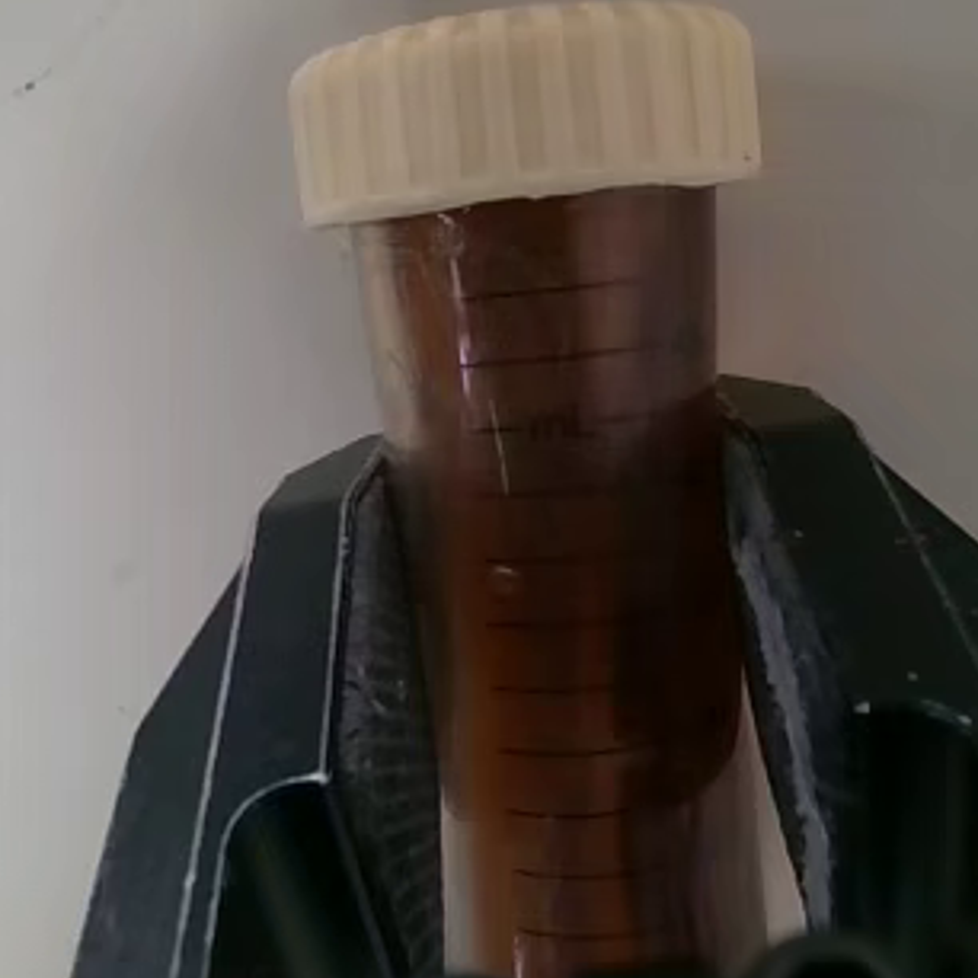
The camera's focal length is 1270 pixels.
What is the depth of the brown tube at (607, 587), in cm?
9.1
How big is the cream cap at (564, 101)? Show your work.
True size ~ 3.2 cm
Endpoints: (296, 130), (753, 81)
Size in pixels = sqrt((753 - 296)**2 + (130 - 81)**2) = 460 px
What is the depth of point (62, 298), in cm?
11.3
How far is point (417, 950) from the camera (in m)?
0.074
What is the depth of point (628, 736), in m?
0.089
